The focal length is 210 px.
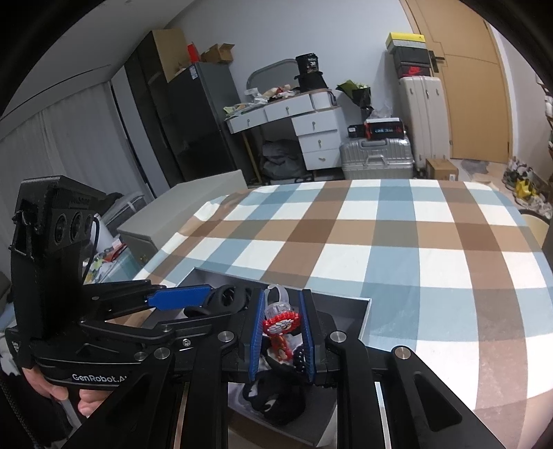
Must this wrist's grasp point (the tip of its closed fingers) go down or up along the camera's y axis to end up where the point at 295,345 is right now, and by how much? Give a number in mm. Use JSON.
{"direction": "down", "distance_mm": 50}

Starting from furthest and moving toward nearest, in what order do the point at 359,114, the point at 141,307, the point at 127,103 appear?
the point at 127,103
the point at 359,114
the point at 141,307

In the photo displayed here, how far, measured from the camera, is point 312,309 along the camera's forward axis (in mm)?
99

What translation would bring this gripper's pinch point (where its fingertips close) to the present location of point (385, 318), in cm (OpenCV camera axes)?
(9.4, 3.6, 4.3)

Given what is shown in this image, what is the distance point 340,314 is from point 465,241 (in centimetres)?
21.0

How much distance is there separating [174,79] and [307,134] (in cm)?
150.8

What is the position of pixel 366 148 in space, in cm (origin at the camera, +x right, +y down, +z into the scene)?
(51.8, -56.5, 116.0)

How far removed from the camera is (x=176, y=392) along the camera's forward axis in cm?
5.7

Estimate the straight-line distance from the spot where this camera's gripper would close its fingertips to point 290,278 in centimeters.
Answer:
12.7

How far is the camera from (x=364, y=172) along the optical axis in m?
1.24

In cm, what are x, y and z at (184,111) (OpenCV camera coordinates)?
(-99.1, -130.6, 170.0)

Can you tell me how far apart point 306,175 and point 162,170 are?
6.592 feet

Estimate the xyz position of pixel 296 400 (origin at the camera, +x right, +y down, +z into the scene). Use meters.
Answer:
(0.010, 0.110, 0.116)

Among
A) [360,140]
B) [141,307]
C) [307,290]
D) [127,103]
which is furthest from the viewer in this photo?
[127,103]

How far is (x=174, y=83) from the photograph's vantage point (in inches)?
59.21

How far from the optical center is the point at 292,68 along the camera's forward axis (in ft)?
4.83

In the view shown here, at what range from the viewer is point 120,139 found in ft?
7.48

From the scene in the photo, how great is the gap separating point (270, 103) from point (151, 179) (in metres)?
2.22

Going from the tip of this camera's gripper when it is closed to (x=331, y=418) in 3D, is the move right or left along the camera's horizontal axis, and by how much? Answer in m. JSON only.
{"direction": "right", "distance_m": 0.023}

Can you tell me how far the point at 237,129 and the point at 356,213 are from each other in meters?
1.74

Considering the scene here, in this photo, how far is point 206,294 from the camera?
16.7cm

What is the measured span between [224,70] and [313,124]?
124.6 cm

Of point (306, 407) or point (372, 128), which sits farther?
point (372, 128)

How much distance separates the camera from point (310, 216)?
0.37 metres

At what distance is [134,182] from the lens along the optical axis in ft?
8.99

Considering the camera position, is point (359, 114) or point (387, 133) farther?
point (359, 114)

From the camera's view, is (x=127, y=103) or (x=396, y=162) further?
(x=127, y=103)
